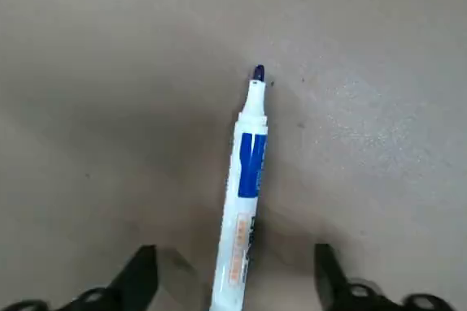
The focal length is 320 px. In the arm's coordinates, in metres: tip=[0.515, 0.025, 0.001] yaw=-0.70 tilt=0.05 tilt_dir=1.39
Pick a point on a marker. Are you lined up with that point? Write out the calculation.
Marker: pixel (242, 213)
Going straight down, the gripper lands at: (238, 251)
Offset right in the image: about 0.002 m
Offset up in the image: about 0.024 m
Image right, in the arm's axes = (cos(yaw), sin(yaw)) = (cos(-0.70), sin(-0.70)) = (0.765, -0.644)
Image up, in the arm's axes = (-sin(yaw), cos(yaw)) = (0.644, 0.765)
Move = offset right * image right + offset up * image up = 0.002 * (0.765, -0.644) + 0.024 * (0.644, 0.765) = (0.017, 0.017) m
Goal = tip + move = (0.515, 0.025) + (0.017, 0.017) = (0.532, 0.042) m
Distance to move = sqrt(0.017^2 + 0.017^2) = 0.024 m
Lined up (within 0.02 m)? 0.024 >= 0.02, so no
